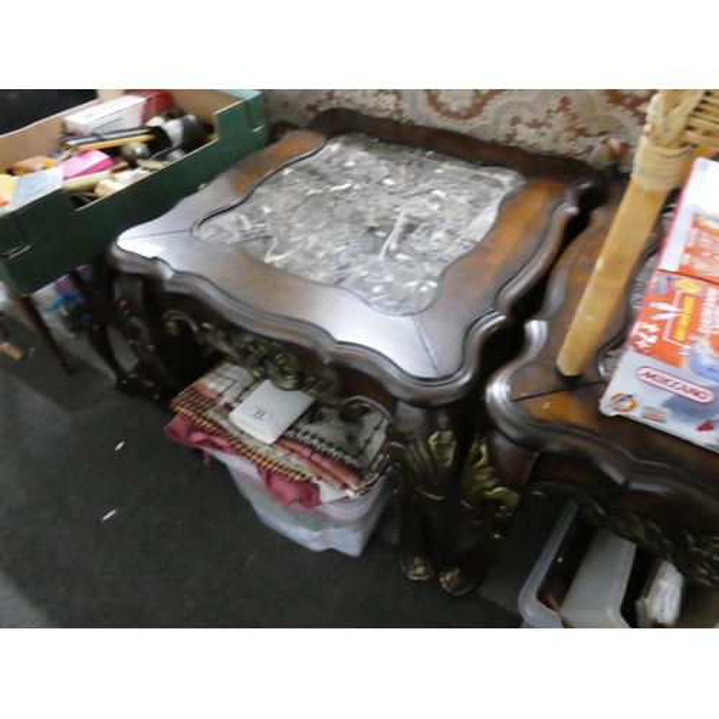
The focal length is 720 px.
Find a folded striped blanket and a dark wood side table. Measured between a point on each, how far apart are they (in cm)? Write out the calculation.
Folded striped blanket: at (298, 453), depth ≈ 132.5 cm
Dark wood side table: at (355, 279), depth ≈ 120.7 cm
Offset across the image ≈ 32.5 cm
Depth offset = 132.5 - 120.7 = 11.8 cm
Straight-line distance = sqrt(offset across the image^2 + depth offset^2) = sqrt(32.5^2 + 11.8^2) = 34.6 cm
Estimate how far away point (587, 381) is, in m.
1.023
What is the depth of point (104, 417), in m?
1.757
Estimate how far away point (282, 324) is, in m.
1.143
